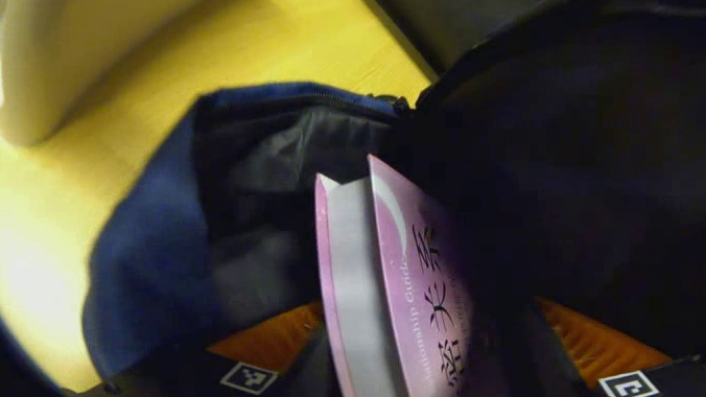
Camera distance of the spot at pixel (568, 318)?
95 millimetres
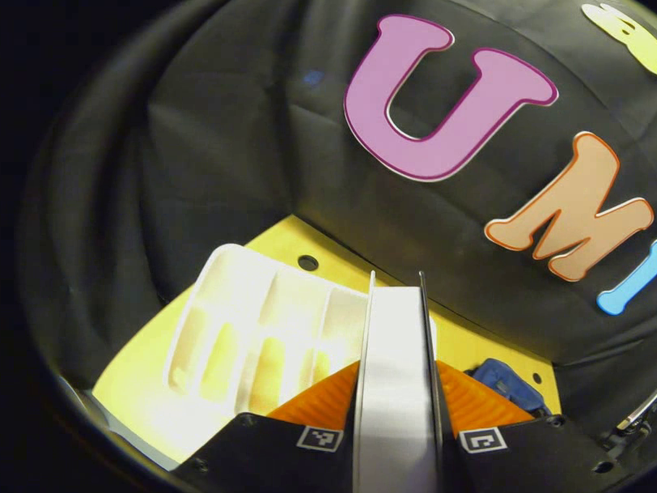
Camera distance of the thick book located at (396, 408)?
84 millimetres
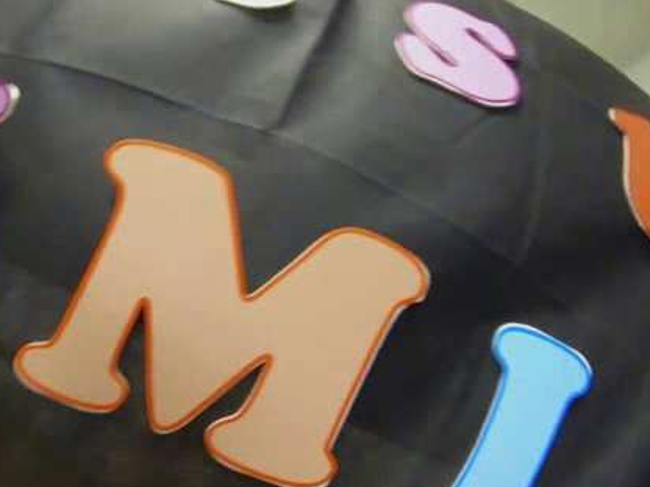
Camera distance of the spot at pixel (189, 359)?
435 millimetres
